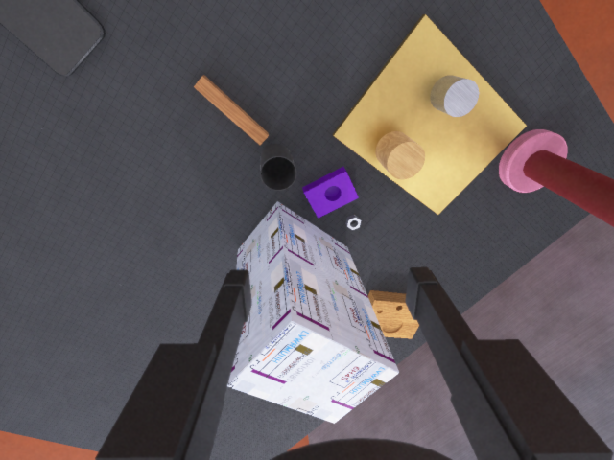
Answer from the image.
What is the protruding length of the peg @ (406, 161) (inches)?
2
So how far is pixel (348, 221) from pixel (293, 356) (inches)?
10
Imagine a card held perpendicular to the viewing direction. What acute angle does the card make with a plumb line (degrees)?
58
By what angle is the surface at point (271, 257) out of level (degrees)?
90
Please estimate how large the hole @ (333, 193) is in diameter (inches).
1
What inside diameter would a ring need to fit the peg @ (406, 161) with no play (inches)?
2
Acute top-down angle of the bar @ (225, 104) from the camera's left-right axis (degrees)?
45
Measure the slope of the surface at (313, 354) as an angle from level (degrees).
0
